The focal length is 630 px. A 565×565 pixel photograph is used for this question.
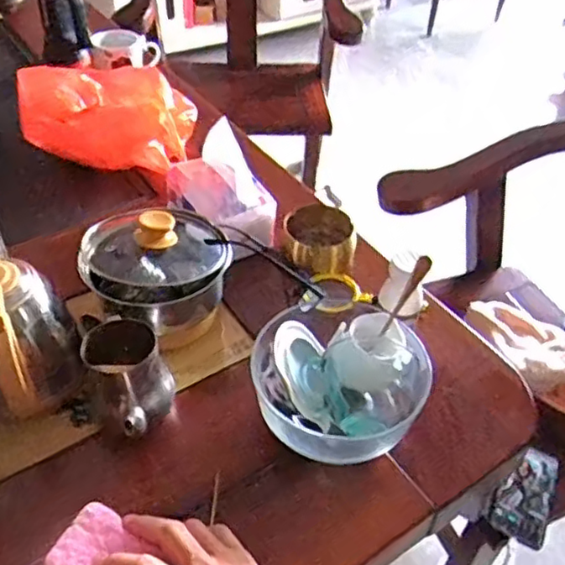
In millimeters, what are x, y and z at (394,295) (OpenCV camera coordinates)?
(124, 14, 695)

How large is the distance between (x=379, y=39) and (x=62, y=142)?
5.906 ft

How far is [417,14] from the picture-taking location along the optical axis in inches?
92.80

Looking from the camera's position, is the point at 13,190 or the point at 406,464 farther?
the point at 13,190

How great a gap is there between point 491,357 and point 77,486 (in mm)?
474

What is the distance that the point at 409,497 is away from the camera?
60.9 centimetres

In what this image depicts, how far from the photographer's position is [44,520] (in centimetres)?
62.7

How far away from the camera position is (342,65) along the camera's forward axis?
2453 mm

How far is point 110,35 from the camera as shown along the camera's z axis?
1.10 metres

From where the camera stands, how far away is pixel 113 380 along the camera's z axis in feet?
1.95

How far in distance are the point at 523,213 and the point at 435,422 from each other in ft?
2.48

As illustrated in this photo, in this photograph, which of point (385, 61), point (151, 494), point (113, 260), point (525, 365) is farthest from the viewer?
point (385, 61)

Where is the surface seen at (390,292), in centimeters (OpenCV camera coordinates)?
(12.2, 1.1, 70.4)

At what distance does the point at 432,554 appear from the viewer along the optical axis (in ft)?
3.72

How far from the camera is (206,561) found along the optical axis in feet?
1.63

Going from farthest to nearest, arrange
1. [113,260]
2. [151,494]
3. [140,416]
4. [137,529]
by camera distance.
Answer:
[113,260] → [151,494] → [140,416] → [137,529]

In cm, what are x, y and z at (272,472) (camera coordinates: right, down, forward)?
(-1.0, 19.8, 65.6)

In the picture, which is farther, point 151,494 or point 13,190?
point 13,190

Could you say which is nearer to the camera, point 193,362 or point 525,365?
point 193,362

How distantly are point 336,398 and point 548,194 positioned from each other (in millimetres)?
808

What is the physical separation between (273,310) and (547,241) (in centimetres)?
73.6

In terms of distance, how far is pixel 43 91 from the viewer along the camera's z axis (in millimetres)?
925

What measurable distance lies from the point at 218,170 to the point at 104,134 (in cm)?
24.3
